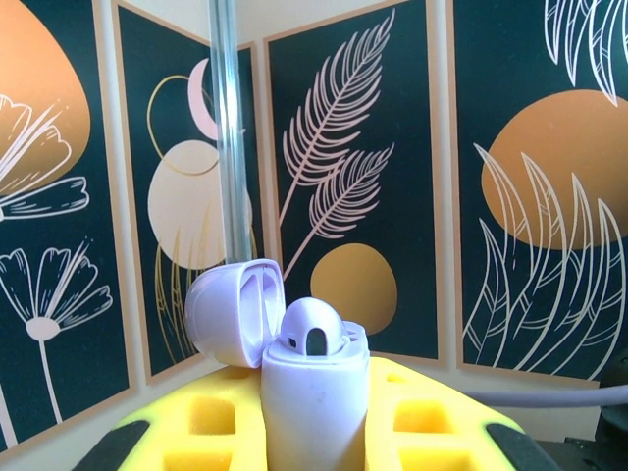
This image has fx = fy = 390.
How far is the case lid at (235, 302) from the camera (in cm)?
7.6
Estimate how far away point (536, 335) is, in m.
0.598
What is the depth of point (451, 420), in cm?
6.5
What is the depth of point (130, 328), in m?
0.624
